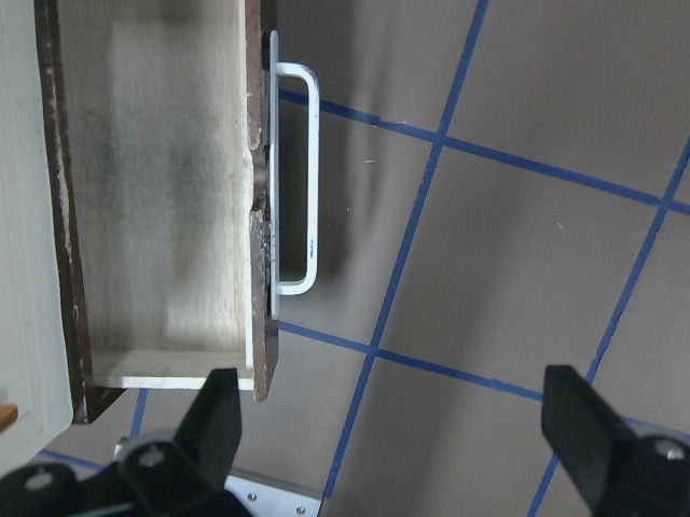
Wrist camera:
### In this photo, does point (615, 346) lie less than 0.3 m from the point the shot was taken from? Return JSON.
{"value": false}

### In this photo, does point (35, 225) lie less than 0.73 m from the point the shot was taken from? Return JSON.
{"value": true}

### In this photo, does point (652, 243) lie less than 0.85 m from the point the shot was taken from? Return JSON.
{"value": true}

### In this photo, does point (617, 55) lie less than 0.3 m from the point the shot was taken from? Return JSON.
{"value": false}

